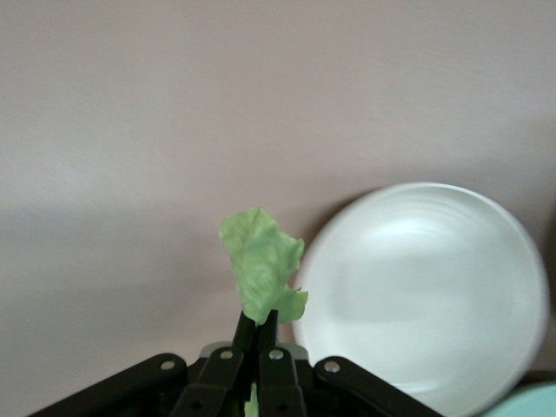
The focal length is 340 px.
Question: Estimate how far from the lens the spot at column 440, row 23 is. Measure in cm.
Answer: Around 26.5 centimetres.

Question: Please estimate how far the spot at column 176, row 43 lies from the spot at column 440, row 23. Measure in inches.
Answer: Around 8.2 inches.

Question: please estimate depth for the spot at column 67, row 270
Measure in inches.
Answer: Around 10.6 inches.

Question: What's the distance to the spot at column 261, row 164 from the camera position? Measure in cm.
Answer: Around 26.9 centimetres.

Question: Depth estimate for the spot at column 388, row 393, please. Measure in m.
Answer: Around 0.097 metres.

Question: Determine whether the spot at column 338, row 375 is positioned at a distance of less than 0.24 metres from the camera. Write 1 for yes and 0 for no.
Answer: 1

